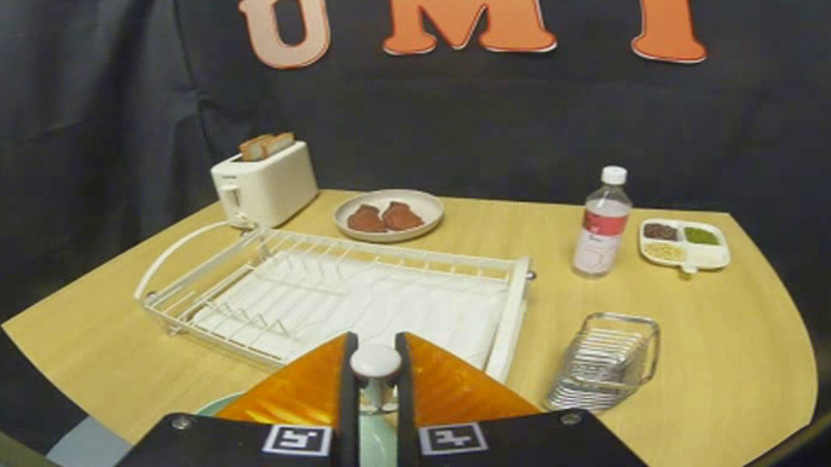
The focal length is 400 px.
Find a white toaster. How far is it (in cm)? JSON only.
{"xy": [265, 188], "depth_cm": 70.7}
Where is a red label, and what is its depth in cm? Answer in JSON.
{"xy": [599, 224], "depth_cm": 43.5}
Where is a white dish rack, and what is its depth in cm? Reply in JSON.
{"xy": [292, 287], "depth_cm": 54.9}
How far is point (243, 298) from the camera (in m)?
0.533
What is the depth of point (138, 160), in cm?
105.8
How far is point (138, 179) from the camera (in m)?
1.065
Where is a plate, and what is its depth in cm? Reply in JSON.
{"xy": [427, 206], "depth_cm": 74.2}
